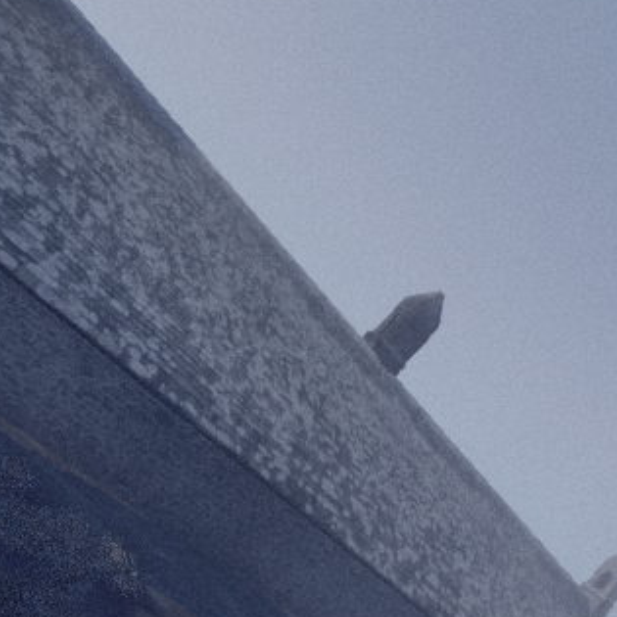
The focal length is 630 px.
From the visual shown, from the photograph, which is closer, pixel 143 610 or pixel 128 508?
pixel 143 610

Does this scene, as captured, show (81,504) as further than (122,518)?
No

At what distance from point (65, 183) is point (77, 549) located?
32.3 ft

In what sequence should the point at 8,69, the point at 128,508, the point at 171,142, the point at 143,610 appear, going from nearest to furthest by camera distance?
the point at 143,610 → the point at 128,508 → the point at 8,69 → the point at 171,142

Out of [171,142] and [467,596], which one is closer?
[171,142]

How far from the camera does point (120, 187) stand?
1921 cm

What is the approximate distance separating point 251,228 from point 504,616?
19.9 m

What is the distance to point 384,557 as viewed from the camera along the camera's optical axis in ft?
68.9

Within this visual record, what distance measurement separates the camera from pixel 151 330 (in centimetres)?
1767

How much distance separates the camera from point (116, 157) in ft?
64.4

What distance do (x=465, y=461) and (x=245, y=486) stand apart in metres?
14.6

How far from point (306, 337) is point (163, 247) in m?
6.31

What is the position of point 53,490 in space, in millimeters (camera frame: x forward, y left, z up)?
(14146, 5571, -4140)

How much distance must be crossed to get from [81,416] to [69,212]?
16.9 ft

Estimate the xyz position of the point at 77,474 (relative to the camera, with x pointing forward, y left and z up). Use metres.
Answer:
(16.19, 5.78, -4.34)

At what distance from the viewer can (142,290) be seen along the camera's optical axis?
18.1m

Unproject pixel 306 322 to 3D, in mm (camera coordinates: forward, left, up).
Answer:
(23837, -45, -691)

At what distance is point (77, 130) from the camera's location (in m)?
18.9

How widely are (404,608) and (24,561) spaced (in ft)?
49.8

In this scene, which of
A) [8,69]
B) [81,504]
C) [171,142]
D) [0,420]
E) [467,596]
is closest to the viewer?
[81,504]

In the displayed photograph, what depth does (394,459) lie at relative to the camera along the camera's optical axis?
24.6m

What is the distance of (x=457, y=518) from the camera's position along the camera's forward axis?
86.5 ft

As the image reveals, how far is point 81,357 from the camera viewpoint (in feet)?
53.4
